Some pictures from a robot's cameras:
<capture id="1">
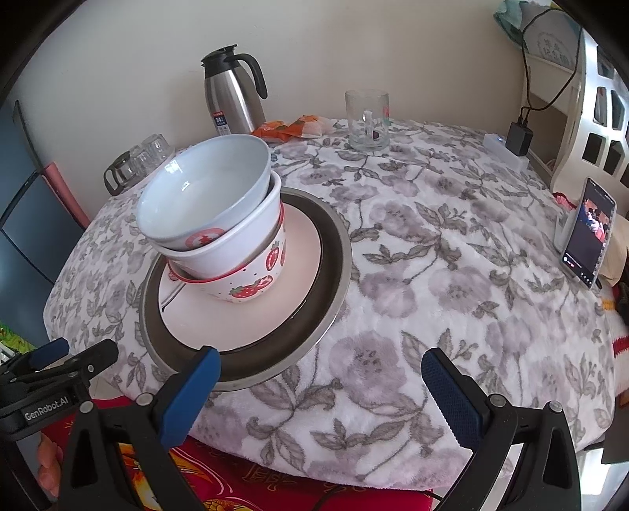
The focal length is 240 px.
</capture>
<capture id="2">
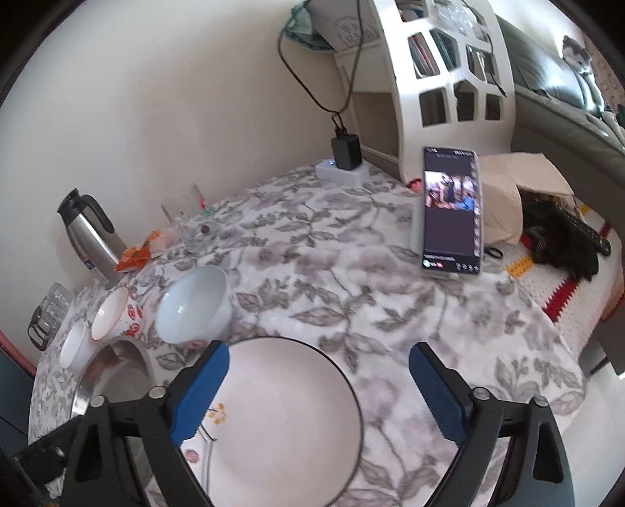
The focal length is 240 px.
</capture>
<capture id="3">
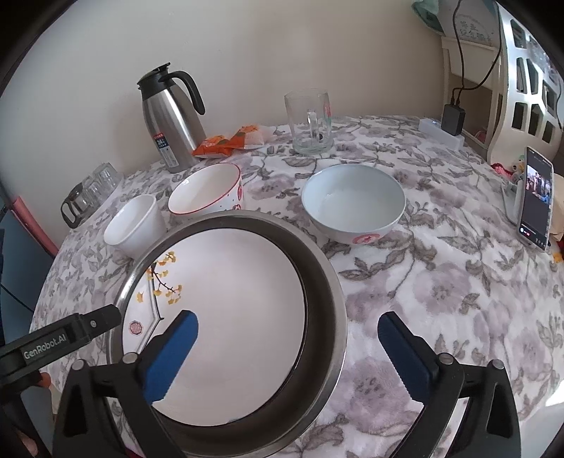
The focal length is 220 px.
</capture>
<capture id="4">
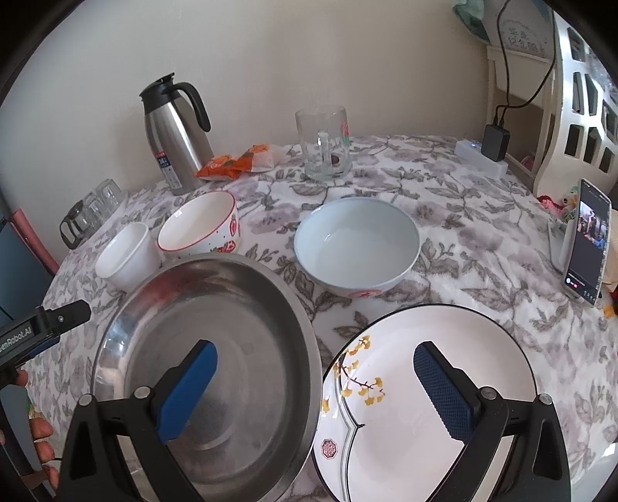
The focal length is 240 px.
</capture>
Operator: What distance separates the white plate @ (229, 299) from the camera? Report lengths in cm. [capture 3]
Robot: around 19.0 centimeters
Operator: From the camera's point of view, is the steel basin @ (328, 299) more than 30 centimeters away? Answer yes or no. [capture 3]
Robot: no
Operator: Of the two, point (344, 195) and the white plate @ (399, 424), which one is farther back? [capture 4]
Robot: point (344, 195)
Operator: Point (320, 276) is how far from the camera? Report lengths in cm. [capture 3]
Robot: around 15.8 centimeters
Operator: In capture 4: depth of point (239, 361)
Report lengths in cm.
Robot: around 17.7 centimeters
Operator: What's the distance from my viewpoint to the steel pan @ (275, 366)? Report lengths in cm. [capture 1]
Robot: around 16.1 centimeters
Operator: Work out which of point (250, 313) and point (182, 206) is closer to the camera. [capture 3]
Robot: point (250, 313)
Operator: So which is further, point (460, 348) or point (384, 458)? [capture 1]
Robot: point (460, 348)
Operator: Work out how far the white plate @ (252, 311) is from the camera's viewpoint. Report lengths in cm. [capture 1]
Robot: around 20.1 centimeters
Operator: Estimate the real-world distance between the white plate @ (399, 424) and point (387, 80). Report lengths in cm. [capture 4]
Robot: around 61.9 centimeters
